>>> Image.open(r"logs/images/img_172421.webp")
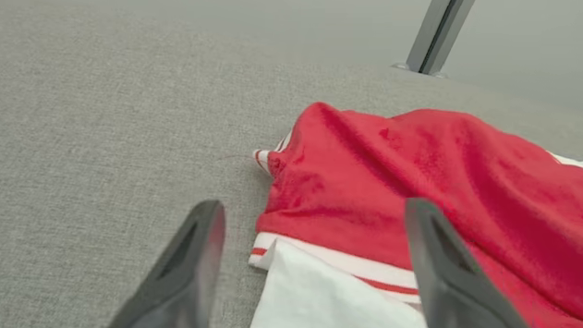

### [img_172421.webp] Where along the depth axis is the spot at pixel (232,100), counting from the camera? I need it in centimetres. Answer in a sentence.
Along the camera's viewing axis, the spot at pixel (232,100) is 32.2 cm out.

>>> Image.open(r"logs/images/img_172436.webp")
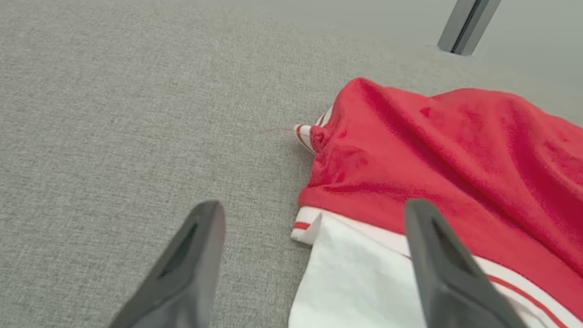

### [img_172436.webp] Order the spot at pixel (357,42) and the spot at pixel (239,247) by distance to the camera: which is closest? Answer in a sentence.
Of the two, the spot at pixel (357,42) and the spot at pixel (239,247), the one nearest the camera is the spot at pixel (239,247).

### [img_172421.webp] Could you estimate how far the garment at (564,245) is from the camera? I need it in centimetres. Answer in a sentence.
Seen from the camera, the garment at (564,245) lies at a depth of 21.2 cm.

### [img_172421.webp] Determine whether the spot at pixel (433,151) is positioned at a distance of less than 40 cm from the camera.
yes

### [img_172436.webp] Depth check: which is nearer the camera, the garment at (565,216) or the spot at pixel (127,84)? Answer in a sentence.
Of the garment at (565,216) and the spot at pixel (127,84), the shallower in depth is the garment at (565,216).

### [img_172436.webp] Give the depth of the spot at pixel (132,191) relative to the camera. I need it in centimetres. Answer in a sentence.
From where the picture was taken, the spot at pixel (132,191) is about 21.7 cm away.

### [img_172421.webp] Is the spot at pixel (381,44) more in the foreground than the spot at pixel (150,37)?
no

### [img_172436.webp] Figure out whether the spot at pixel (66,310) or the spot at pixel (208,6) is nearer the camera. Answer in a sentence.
For the spot at pixel (208,6) versus the spot at pixel (66,310), closer to the camera is the spot at pixel (66,310).

